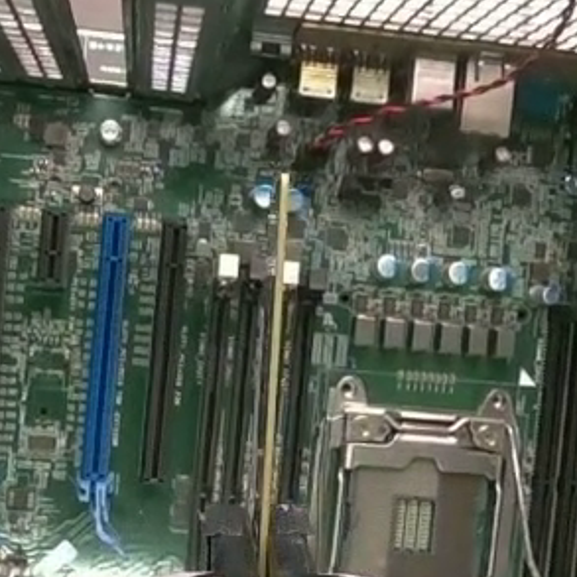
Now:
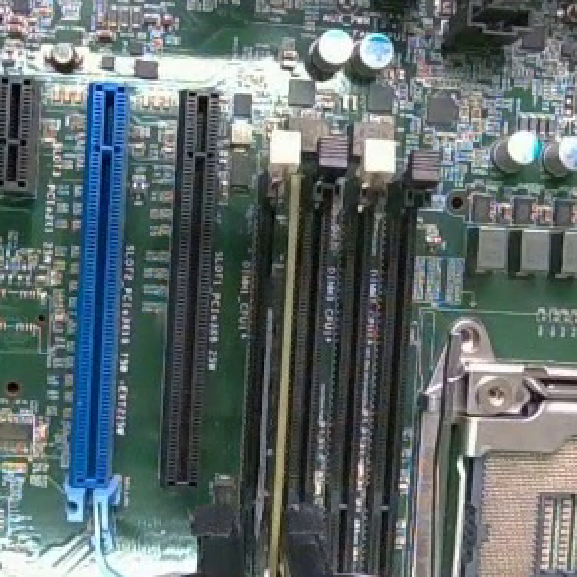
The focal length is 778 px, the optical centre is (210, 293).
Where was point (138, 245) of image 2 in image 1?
[131, 320]
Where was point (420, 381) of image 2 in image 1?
[316, 416]
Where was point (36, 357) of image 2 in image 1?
[60, 392]
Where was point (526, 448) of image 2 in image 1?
[386, 464]
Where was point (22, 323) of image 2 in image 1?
[52, 370]
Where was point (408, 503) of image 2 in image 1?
[306, 498]
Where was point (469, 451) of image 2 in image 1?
[347, 465]
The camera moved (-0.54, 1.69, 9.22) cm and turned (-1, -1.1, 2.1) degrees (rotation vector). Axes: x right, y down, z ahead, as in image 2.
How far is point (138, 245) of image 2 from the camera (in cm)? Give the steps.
Same point in image 1: (131, 320)
Lens distortion: small
Without the rotation = (131, 320) rotated by (1, 1.1, -2.1) degrees = (147, 309)
Shift in y = 309 - 245 = 64 px
Pixels from centre = 309 - 293 = 16 px
Depth = (focal length * move down - pixels from centre * move ahead) / shift = (778 * 1.69 - 16 * 9.22) / 64 = (1314.82 - 147.52) / 64 = 1167.3 / 64 = 18.2 cm
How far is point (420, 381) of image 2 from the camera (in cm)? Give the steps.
Same point in image 1: (316, 416)
Lens distortion: small
Without the rotation = (316, 416) rotated by (1, 1.1, -2.1) degrees = (335, 398)
Shift in x = 335 - 420 = -85 px
Pixels from centre = 335 - 210 = 125 px
Depth = (focal length * move right - pixels from centre * move ahead) / shift = (778 * (-0.54) - 125 * 9.22) / (-85) = (-420.12 - 1152.5) / (-85) = -1572.62 / (-85) = 18.5 cm
